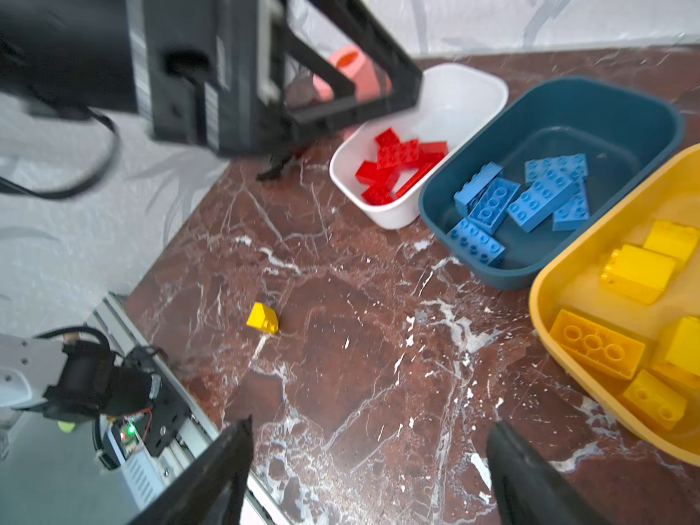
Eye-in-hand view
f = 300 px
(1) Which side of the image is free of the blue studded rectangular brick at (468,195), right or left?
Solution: Left.
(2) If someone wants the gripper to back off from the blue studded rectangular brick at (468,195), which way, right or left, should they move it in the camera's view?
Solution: Left.
